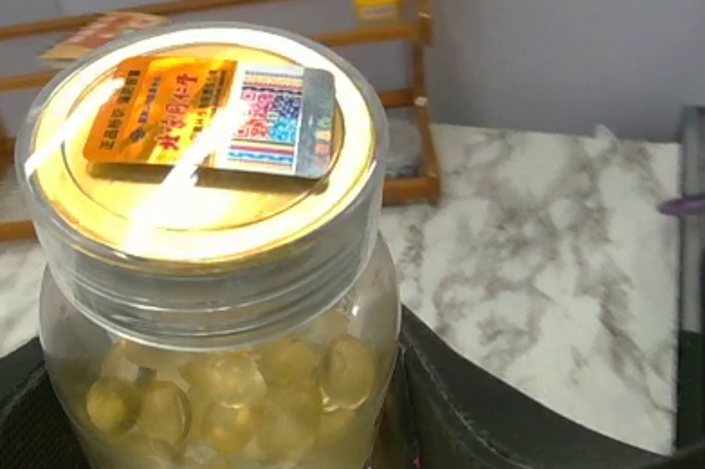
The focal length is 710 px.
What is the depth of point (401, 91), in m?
0.750
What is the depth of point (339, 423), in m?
0.090
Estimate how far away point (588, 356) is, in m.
0.495
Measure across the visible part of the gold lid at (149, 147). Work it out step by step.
Actual size: about 3.5 cm
Edge pixels: (27, 152), (374, 139)
Size in pixels = sqrt((374 - 27)^2 + (152 - 139)^2) = 347 px
